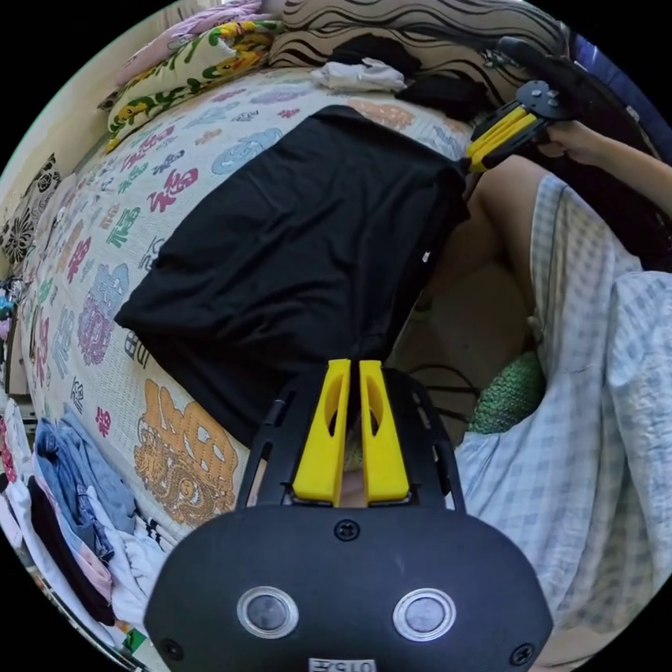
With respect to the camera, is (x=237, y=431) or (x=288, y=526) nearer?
(x=288, y=526)

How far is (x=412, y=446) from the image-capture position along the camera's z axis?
2.71 inches

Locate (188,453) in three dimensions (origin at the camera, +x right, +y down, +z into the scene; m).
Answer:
(-0.219, 0.163, 0.255)

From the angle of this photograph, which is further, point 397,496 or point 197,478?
point 197,478

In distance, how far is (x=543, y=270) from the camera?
226mm

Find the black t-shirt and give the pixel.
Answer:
[302,230]

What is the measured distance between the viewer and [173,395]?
10.63 inches

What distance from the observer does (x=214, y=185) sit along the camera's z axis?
34.4 cm

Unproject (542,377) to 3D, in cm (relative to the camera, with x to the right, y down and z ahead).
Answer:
(32.9, 5.9, 25.4)

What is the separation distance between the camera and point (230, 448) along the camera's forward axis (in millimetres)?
258

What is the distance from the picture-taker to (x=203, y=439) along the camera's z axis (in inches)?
10.21

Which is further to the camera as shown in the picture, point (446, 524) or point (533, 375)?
point (533, 375)

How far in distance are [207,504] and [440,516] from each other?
361mm

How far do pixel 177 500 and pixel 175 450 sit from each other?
8.8 cm

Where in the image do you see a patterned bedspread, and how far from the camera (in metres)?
(184, 452), 0.255 metres

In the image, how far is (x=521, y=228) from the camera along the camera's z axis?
26.0 centimetres

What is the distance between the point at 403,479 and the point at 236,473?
11.32 inches

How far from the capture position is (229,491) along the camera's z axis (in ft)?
0.808

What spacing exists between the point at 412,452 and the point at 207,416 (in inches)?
11.53
